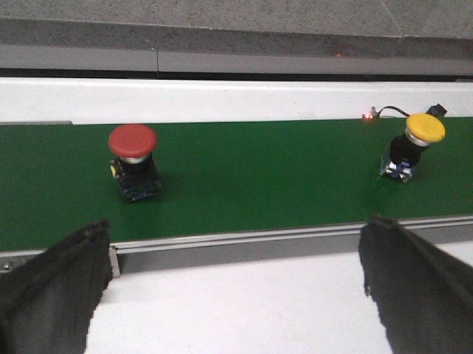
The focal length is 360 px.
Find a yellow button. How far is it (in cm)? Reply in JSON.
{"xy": [424, 125], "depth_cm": 36.0}
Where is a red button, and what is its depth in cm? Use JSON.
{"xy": [131, 140], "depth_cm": 30.6}
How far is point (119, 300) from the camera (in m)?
0.357
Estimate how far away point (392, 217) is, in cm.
37.4
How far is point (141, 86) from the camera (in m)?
0.548
